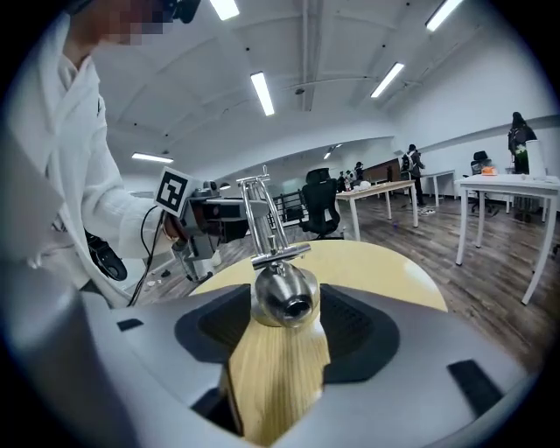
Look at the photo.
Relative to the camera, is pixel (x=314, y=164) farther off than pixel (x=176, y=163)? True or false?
True.
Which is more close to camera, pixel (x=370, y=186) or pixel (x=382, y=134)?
pixel (x=370, y=186)
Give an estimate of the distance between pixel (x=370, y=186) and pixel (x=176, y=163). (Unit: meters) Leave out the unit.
6.01
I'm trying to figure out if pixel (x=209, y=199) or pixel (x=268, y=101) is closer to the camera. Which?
pixel (x=209, y=199)
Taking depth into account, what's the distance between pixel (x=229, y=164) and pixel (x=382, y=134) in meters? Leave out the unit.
5.19
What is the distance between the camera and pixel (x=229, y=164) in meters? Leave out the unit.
4.00
